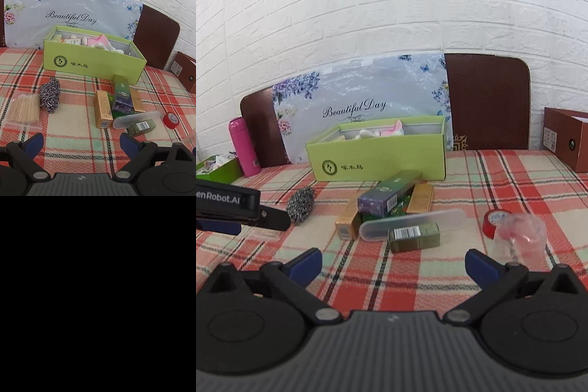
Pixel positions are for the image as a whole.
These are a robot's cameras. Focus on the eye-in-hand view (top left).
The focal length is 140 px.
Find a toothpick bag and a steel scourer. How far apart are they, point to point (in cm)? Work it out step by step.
Toothpick bag: at (25, 108), depth ≈ 26.2 cm
Steel scourer: at (50, 95), depth ≈ 26.0 cm
Difference across the image ≈ 5.9 cm
Depth difference = 26.2 − 26.0 = 0.2 cm
Distance = √(difference across the image² + depth difference²) = √(5.9² + 0.2²) = 5.9 cm
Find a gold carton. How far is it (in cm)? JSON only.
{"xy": [102, 108], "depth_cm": 26.5}
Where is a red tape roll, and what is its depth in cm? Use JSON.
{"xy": [171, 120], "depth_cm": 30.1}
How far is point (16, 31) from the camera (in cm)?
42.3
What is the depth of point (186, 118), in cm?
35.0
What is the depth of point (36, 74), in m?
0.35
